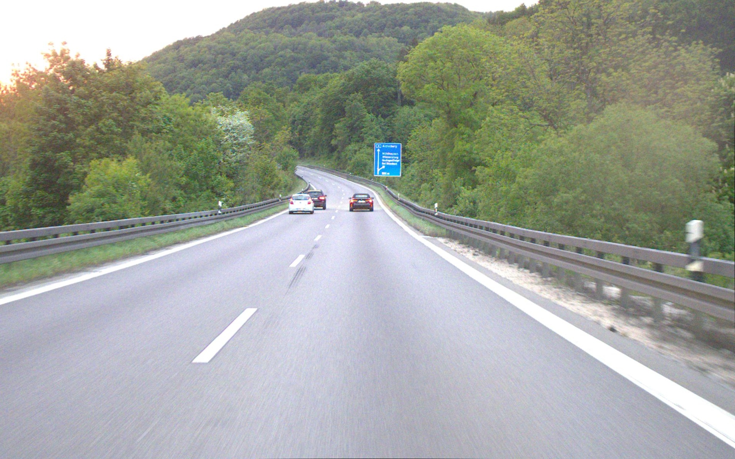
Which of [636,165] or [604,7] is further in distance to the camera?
[604,7]

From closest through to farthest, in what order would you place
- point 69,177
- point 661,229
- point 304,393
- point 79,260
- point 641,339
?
point 304,393, point 641,339, point 79,260, point 661,229, point 69,177

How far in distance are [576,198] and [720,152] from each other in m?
10.7

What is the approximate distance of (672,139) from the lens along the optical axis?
60592 millimetres

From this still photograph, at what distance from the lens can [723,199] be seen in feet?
197

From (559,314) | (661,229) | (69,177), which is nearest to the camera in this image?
(559,314)

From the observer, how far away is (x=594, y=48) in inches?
3054

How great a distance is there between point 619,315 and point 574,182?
47.4 m

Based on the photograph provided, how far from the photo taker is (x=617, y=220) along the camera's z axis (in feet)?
200

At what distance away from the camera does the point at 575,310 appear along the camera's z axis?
18.8 m

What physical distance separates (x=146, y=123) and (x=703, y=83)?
31643mm

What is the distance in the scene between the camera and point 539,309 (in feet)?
61.7

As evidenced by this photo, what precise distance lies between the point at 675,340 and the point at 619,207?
46.8 metres

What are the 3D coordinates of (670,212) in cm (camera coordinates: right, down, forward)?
(1426, -58, 6131)

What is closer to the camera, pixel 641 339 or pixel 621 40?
pixel 641 339

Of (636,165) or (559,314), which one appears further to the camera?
(636,165)

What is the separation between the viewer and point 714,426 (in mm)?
9192

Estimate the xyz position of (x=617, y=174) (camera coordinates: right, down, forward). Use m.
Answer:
(12.32, -2.44, 64.03)

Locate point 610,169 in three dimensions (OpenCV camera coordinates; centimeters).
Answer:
(1144, -256, 6107)

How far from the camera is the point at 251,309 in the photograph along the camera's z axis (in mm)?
18190

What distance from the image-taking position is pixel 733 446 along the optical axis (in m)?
8.47

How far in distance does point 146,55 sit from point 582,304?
5877cm

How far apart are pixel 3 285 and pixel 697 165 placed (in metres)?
45.5
